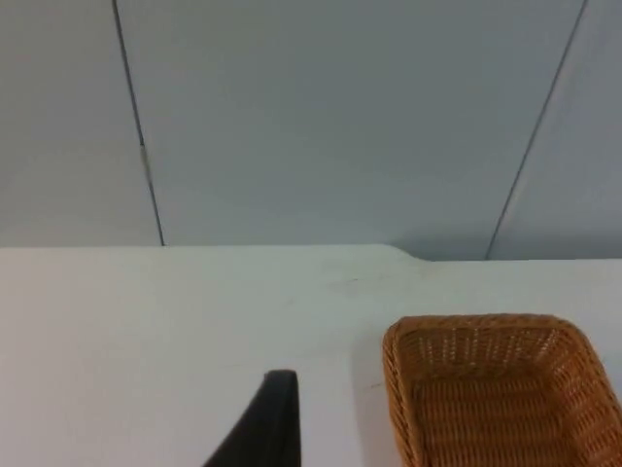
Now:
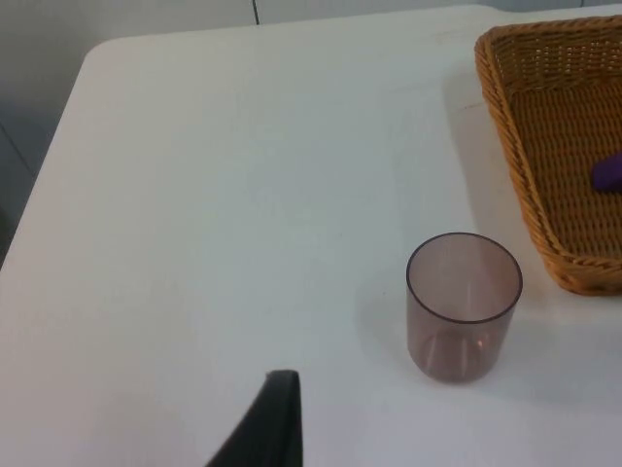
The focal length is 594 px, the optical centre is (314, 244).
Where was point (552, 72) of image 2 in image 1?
[459, 361]
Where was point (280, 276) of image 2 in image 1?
out of view
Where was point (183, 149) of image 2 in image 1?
[55, 427]
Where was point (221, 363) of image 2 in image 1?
out of view
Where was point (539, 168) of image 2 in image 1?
out of view
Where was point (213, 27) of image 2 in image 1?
[113, 245]
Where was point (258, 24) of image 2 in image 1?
[163, 246]
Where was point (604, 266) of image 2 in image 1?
out of view
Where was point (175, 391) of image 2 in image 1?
out of view
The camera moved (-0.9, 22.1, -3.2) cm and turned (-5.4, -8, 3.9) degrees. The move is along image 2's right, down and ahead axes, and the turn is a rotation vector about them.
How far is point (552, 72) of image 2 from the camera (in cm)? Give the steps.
In image 1: (459, 361)
Lens distortion: small
Corrected for the turn = (459, 361) rotated by (5.4, 8, -3.9) degrees = (554, 294)
Parallax in y = 294 - 72 = 222 px
Pixels from centre = 294 - 244 = 50 px
Depth = (focal length * move down - pixels from centre * move ahead) / parallax = (594 * 22.1 - 50 * (-3.2)) / 222 = (13127.4 - (-160)) / 222 = 13287.4 / 222 = 59.9 cm
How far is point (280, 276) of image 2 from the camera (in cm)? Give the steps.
In image 1: out of view, so can't triangulate
Depth by eye: about 49.3 cm
